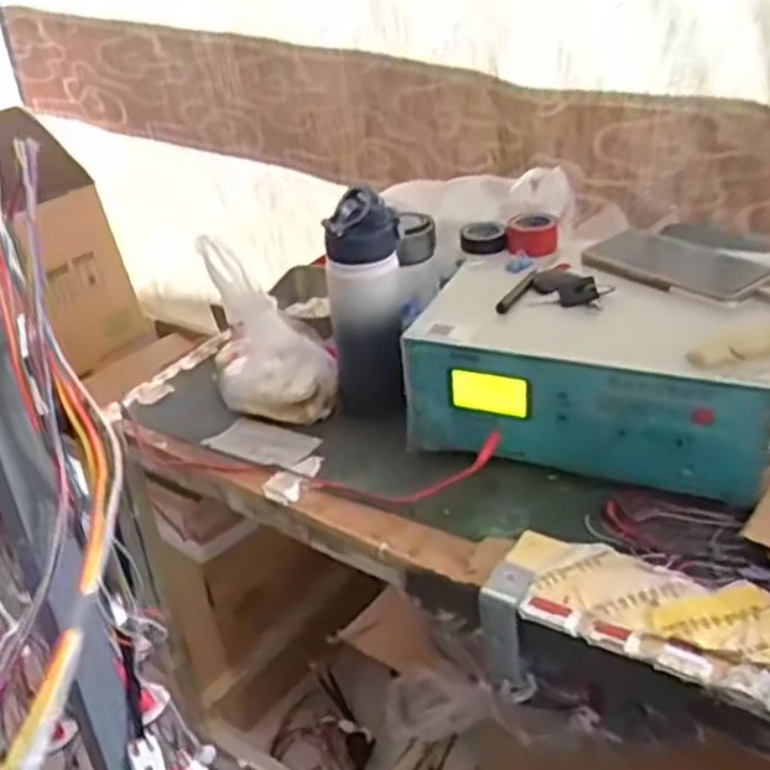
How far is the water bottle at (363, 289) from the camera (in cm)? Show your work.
Endpoints: (357, 186), (372, 418)
Real size ≈ 23.5 cm
Size in the image = √((372 − 357)² + (418 − 186)²) = 232 px
Focal length ≈ 840 px
Depth = focal length × real size ÷ size in the image = 840 × 23.5 ÷ 232 = 85.1 cm
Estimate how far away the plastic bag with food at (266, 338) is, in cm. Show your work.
Endpoints: (222, 242), (250, 414)
Real size ≈ 19.0 cm
Size in the image = √((250 − 222)² + (414 − 242)²) = 174 px
Depth = focal length × real size ÷ size in the image = 840 × 19.0 ÷ 174 = 91.7 cm
